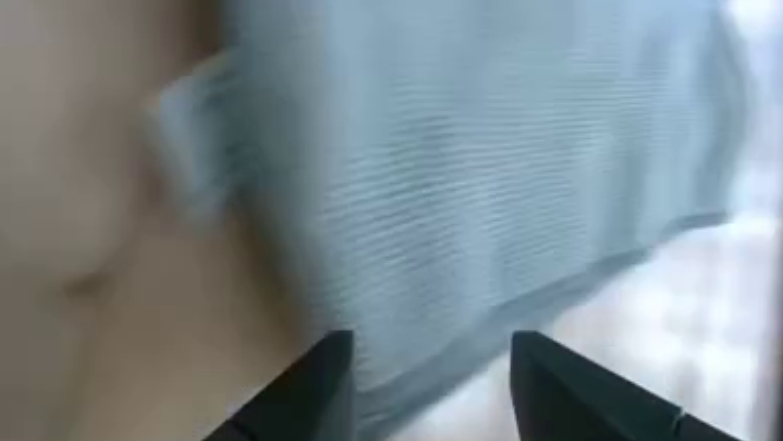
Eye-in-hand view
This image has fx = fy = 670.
Operator: fingertips—the small white tag at (195,136) distance?
Robot: Around 5.6cm, I'd say.
